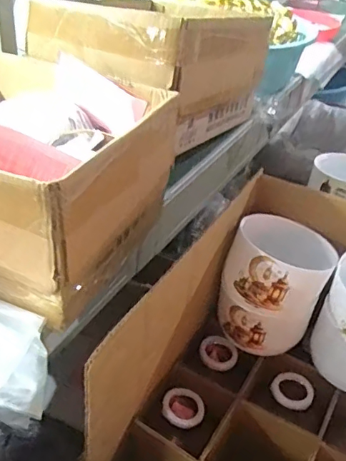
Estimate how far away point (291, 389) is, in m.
0.679
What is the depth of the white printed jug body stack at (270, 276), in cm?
69.9
